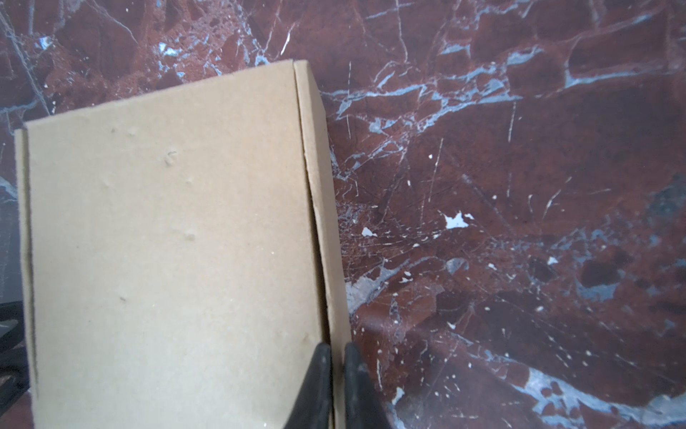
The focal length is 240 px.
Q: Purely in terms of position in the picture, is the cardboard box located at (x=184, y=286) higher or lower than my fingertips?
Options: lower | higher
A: higher
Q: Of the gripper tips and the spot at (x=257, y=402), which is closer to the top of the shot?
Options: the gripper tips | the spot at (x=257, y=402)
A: the gripper tips
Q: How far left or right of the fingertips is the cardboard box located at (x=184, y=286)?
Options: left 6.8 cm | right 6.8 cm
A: left 6.8 cm
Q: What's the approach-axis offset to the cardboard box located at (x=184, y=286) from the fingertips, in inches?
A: 0.8 in.
